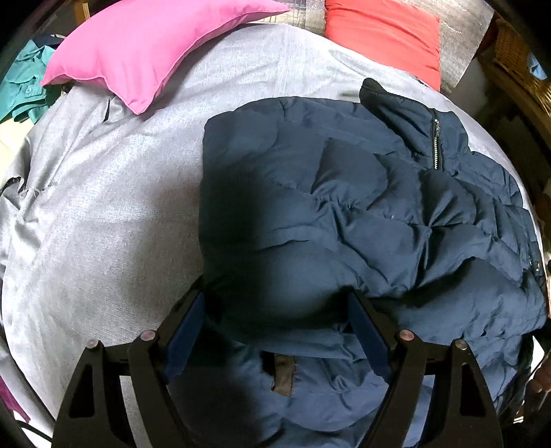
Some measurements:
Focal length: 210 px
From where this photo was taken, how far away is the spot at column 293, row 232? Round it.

The spot at column 293, row 232 sits about 0.11 m away.

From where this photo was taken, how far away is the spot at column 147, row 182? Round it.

The spot at column 147, row 182 sits about 0.17 m away.

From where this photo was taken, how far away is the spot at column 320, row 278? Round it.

The spot at column 320, row 278 sits about 0.11 m away.

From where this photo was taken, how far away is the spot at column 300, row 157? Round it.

The spot at column 300, row 157 sits about 0.14 m away.

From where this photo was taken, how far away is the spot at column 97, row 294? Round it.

The spot at column 97, row 294 sits about 0.13 m away.

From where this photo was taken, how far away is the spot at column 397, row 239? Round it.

The spot at column 397, row 239 sits about 0.11 m away.

